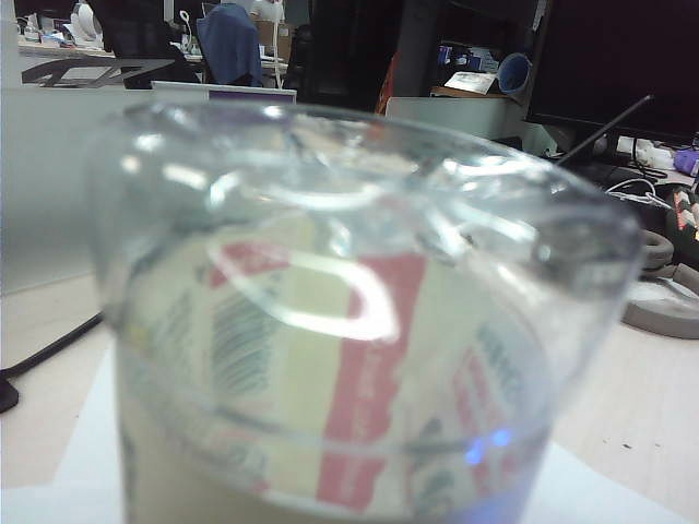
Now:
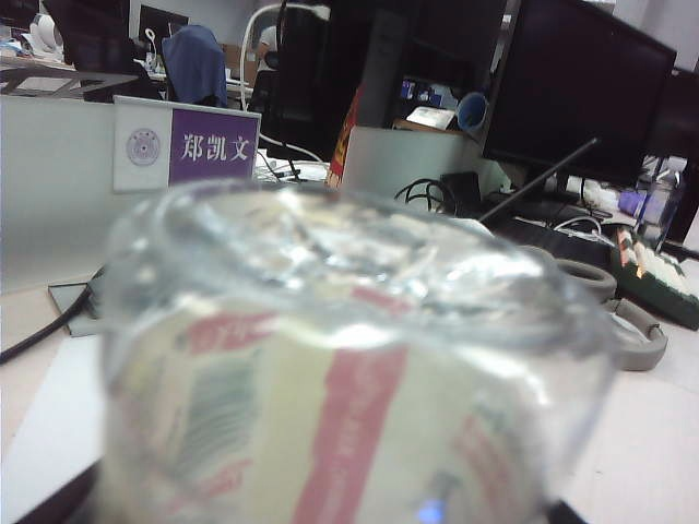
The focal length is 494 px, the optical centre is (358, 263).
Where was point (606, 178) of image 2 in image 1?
[660, 136]
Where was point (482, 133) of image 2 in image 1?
[525, 96]
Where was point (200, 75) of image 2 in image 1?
[235, 54]
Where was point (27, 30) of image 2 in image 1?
[68, 20]
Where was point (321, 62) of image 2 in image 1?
[355, 32]
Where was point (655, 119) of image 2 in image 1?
out of view
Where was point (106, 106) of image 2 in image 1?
[145, 92]
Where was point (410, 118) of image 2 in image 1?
[448, 84]
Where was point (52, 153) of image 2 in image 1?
[98, 141]
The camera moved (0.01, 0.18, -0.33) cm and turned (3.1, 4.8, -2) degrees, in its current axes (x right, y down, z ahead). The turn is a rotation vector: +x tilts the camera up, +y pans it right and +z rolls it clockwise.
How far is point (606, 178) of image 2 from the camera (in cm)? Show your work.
Match in image 1: (660, 136)
Lens distortion: small
Corrected for the turn = (660, 136) rotated by (-3.1, -4.8, 2) degrees = (606, 178)
Parallax in x = 606 - 606 = 0 px, too small to triangulate
Depth: about 129.1 cm
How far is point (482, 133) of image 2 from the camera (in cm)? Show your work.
Match in image 1: (525, 96)
Lens distortion: small
Corrected for the turn = (525, 96) rotated by (-3.1, -4.8, 2) degrees = (483, 134)
Parallax in x = 483 - 482 = 1 px, too small to triangulate
Depth: about 105.4 cm
